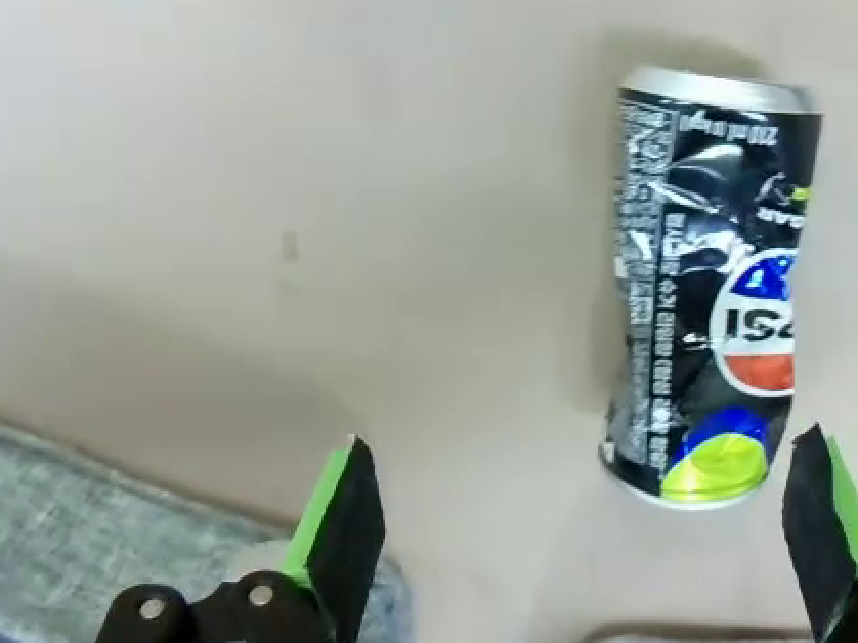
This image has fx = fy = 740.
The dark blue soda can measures 1.7 inches across.
